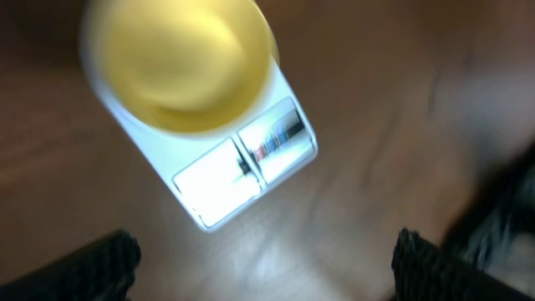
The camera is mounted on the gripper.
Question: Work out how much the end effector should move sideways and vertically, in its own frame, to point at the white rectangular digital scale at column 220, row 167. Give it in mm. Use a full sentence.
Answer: The sideways and vertical offset from the gripper's axis to the white rectangular digital scale at column 220, row 167 is 47 mm to the left and 58 mm down.

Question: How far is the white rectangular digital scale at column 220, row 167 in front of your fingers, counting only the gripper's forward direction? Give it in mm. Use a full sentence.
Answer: Counting only the direction the gripper points, the white rectangular digital scale at column 220, row 167 is ahead of the jaw tips by 158 mm.

